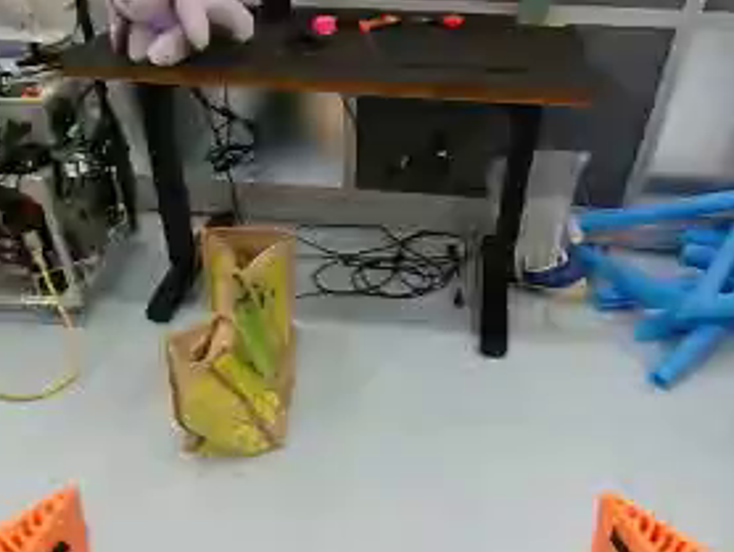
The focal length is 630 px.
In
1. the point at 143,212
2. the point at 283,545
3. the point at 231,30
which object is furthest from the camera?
the point at 143,212

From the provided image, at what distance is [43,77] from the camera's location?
1.605 m

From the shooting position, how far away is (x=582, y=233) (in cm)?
182.9

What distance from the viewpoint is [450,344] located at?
1.599 meters

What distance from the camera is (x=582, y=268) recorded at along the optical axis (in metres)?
1.783

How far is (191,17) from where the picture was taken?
4.292 ft

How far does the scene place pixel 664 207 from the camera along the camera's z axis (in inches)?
74.42

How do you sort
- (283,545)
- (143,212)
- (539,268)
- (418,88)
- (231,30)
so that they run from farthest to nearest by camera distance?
(143,212), (539,268), (231,30), (418,88), (283,545)

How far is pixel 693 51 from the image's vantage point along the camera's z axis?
1.768 meters

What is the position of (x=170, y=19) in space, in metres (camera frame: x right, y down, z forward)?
(-0.387, -0.491, 1.304)

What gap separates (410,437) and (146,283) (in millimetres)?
914

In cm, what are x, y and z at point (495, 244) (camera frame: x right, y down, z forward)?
(31.4, -7.3, 162.0)

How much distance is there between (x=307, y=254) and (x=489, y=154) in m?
0.602

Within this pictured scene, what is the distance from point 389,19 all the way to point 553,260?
2.413ft

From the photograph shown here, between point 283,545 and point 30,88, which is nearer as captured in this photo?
point 283,545

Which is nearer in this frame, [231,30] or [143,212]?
[231,30]

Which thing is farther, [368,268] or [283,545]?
[368,268]

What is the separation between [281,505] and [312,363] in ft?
1.418

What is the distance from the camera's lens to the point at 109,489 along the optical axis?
1162mm

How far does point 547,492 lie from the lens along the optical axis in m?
1.194

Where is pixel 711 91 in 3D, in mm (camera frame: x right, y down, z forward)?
(911, -480, 1811)

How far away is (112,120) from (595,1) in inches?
50.51

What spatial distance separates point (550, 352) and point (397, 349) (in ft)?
1.246
